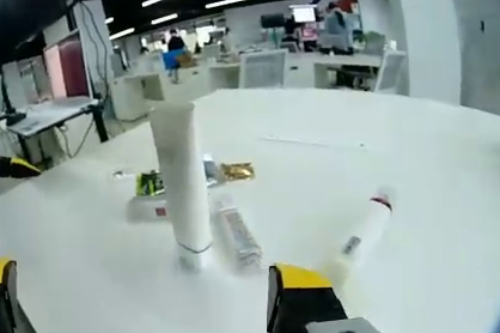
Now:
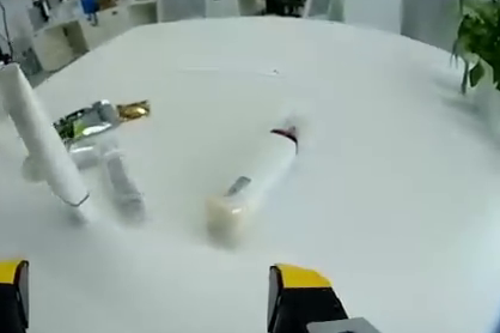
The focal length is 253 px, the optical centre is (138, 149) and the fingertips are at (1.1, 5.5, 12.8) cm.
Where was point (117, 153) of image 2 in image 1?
[235, 209]
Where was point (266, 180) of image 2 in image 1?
[371, 241]
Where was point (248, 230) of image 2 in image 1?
[350, 288]
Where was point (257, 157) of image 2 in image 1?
[363, 220]
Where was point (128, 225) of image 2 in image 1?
[242, 277]
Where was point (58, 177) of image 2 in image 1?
[190, 223]
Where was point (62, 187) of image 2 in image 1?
[192, 233]
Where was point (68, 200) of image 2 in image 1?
[190, 246]
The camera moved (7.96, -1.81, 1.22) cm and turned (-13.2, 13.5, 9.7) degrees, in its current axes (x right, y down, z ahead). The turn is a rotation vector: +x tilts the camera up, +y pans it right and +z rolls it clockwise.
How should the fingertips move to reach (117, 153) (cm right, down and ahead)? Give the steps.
Same point in image 1: (235, 209)
Lens distortion: too large to triangulate
Depth by eye ≈ 31.4 cm
Right of the camera = (x − centre x) × depth ÷ focal length = (117 − 138) × 31.4 ÷ 253 = -2.6 cm
Down from the camera = (y − centre y) × depth ÷ focal length = (153 − 149) × 31.4 ÷ 253 = 0.5 cm
From the fingertips = (right, down, depth) − fingertips = (-2.6, 0.5, 31.4) − (1.1, 5.5, 12.8) = (-3.7, -5.0, 18.6) cm
Between the fingers? no
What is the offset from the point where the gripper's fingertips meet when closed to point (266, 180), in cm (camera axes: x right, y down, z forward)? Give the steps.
Same point in image 1: (371, 241)
Lens distortion: too large to triangulate
Depth by eye ≈ 21.2 cm
Right of the camera ≈ 11.8 cm
Down from the camera ≈ 2.9 cm
From the fingertips = (right, down, depth) − fingertips = (11.8, 2.9, 21.2) − (1.1, 5.5, 12.8) = (10.7, -2.6, 8.4) cm
Between the fingers? no
